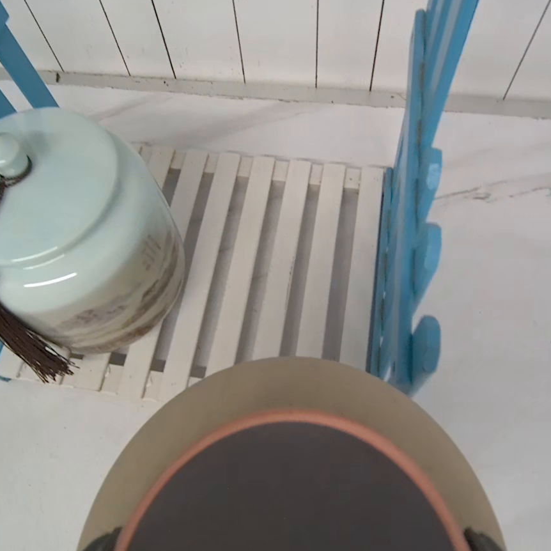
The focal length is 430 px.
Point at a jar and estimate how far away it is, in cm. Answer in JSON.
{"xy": [81, 252], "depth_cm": 22.7}
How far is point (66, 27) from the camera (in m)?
0.45
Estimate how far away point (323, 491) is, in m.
0.08
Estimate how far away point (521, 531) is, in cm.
28.0
